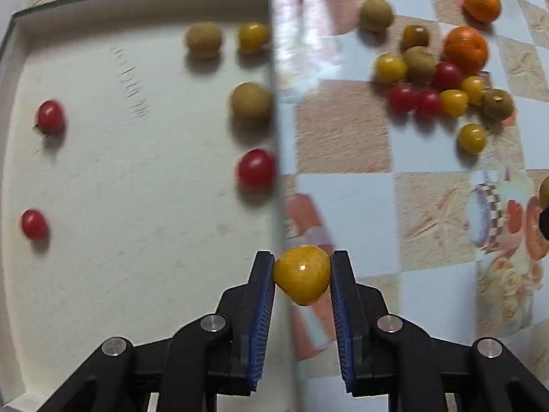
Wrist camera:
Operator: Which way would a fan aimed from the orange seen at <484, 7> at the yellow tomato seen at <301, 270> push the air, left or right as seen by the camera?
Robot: Left
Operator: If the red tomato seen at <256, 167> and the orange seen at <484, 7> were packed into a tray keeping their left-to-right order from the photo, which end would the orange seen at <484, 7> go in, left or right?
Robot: Right
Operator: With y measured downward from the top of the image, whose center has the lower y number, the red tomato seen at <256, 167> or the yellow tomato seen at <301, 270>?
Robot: The red tomato
